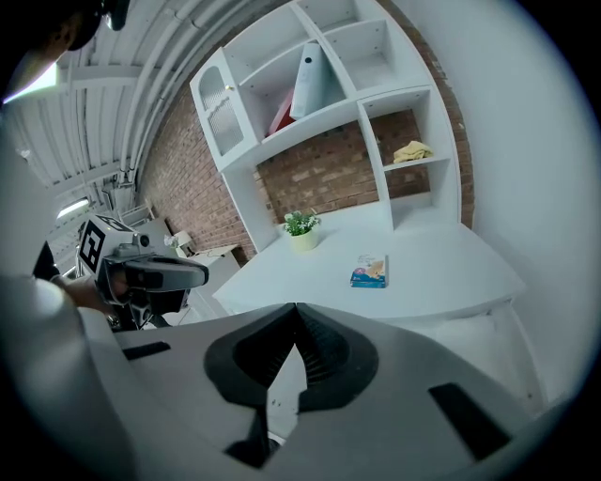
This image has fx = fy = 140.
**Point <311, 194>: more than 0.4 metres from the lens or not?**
Yes.

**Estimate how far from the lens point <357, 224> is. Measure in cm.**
69.6 centimetres.

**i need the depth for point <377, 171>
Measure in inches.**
19.4 inches.

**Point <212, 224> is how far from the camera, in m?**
1.427 metres.

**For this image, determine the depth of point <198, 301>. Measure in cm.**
109.3 centimetres.

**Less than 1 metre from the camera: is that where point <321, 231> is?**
Yes.

